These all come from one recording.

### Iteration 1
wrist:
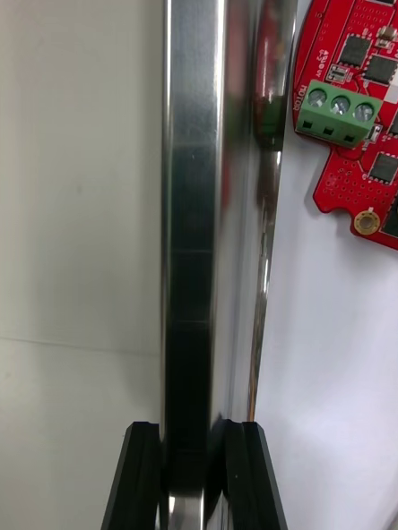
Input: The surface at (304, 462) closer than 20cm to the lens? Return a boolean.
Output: true

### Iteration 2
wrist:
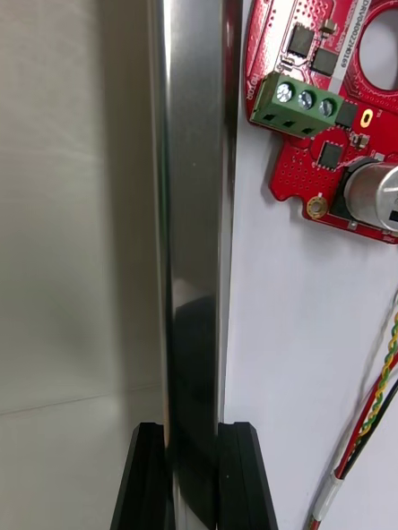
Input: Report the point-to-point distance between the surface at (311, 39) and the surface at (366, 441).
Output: 17.1cm
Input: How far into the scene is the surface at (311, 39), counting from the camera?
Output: 9.9cm
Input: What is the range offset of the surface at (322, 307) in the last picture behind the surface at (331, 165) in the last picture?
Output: 2.2cm
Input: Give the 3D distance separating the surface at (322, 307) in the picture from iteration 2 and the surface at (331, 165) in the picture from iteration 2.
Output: 5.4cm
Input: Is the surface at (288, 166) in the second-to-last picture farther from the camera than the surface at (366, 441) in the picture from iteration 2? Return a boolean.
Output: false
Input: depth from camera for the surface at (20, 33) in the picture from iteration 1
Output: 9.0cm
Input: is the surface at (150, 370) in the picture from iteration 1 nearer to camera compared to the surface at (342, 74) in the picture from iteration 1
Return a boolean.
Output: false
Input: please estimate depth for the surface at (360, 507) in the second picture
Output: 19.0cm
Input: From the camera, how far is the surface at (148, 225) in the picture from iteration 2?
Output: 10.8cm
